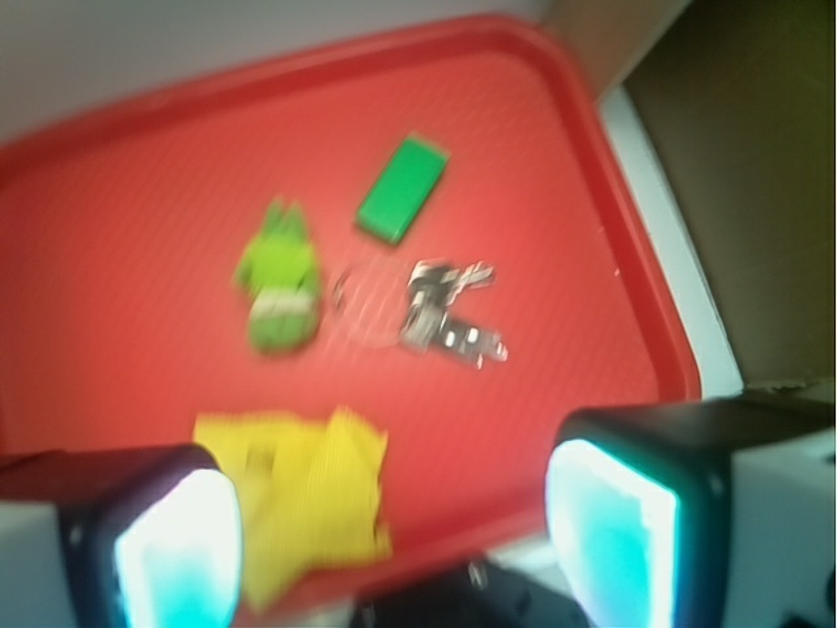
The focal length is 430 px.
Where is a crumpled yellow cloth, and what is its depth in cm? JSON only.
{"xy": [307, 503], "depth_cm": 22.2}
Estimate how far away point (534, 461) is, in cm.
24.4
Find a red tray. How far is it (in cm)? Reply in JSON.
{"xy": [132, 196], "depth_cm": 25.1}
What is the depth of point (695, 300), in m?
0.274
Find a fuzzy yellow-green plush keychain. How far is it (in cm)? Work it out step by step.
Location: (281, 278)
Edge pixels: (265, 219), (295, 348)
Apparent size = sqrt((295 - 265)**2 + (348 - 219)**2) = 132 px
True size ~ 7.2 cm
Distance = focal length * true size / apparent size = 430 * 7.2 / 132 = 23.5 cm
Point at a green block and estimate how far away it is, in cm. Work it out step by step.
Location: (402, 190)
Edge pixels: (373, 235), (431, 145)
Apparent size = sqrt((431 - 373)**2 + (235 - 145)**2) = 107 px
True size ~ 6.6 cm
Distance = focal length * true size / apparent size = 430 * 6.6 / 107 = 26.5 cm
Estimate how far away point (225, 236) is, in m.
0.251
